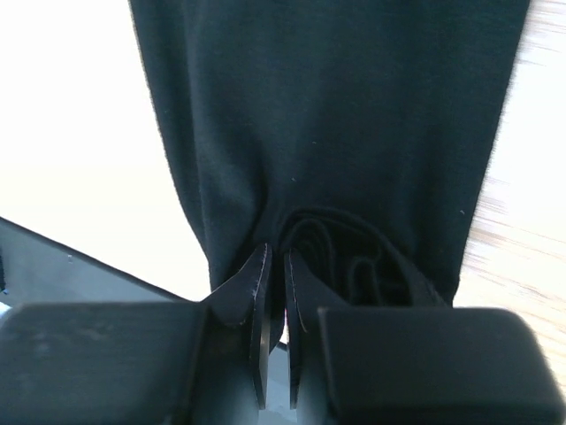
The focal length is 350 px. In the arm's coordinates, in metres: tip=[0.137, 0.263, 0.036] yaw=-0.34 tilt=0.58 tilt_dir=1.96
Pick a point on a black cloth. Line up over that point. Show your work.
Black cloth: at (329, 126)
Where the gripper would land: (299, 228)
Offset right in the image: about 0.017 m
Offset up in the image: about 0.055 m
Image right, in the arm's axes = (cos(yaw), sin(yaw)) = (cos(-0.34), sin(-0.34)) = (0.943, -0.333)
Image up, in the arm's axes = (-sin(yaw), cos(yaw)) = (0.333, 0.943)
Move = offset right * image right + offset up * image up = 0.017 * (0.943, -0.333) + 0.055 * (0.333, 0.943) = (0.034, 0.046) m
New position = tip + move = (0.137, 0.263) + (0.034, 0.046) = (0.171, 0.309) m
Length of the move = sqrt(0.034^2 + 0.046^2) = 0.057 m
Lined up before the move (within 0.02 m)? 0.057 >= 0.02, so no
